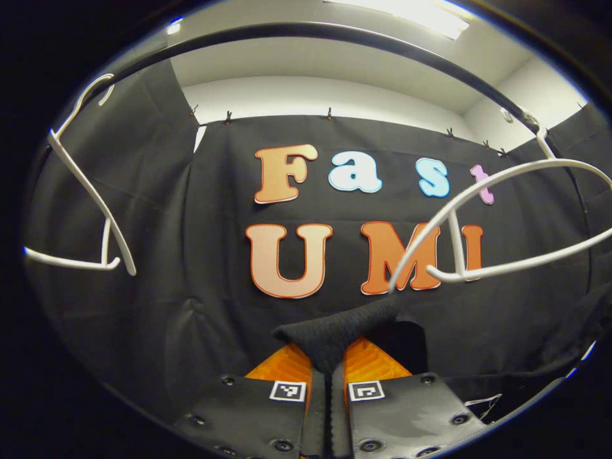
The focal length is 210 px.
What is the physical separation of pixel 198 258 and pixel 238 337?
398mm

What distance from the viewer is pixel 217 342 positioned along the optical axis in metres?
0.67

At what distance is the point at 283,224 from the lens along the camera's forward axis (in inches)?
29.81

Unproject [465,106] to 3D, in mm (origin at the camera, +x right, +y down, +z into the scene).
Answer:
(1798, -1690, 1401)

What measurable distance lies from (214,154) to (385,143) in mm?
827

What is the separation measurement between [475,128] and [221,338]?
9.797ft

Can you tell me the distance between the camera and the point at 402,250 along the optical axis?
27.76 inches

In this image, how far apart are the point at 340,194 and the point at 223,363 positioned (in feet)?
3.17

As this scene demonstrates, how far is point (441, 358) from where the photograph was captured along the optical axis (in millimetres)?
591

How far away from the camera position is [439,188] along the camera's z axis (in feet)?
2.44

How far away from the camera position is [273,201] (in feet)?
2.56

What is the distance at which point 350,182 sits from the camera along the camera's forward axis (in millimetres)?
799

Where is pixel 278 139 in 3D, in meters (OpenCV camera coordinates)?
(-0.143, -0.487, 0.892)

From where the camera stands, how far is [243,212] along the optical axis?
788mm

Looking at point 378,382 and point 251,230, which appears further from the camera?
point 251,230

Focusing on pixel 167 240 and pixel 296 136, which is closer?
pixel 167 240
